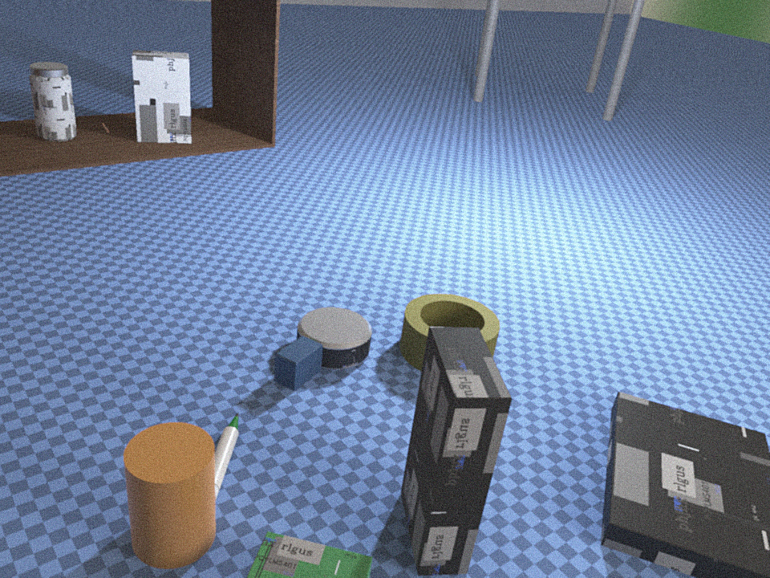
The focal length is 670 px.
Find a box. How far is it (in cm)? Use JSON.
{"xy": [452, 448], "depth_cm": 46.2}
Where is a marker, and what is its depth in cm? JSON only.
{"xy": [224, 451], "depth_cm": 60.0}
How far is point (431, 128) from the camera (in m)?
1.660
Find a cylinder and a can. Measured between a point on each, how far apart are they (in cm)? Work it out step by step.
Cylinder: at (171, 494), depth: about 47.0 cm
Can: at (338, 335), depth: about 74.4 cm
Difference across the image: about 13.3 cm
Depth difference = 74.4 - 47.0 = 27.4 cm
Distance = sqrt(difference across the image^2 + depth difference^2) = sqrt(13.3^2 + 27.4^2) = 30.5 cm
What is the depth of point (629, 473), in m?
0.615
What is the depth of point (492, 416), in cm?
45.2
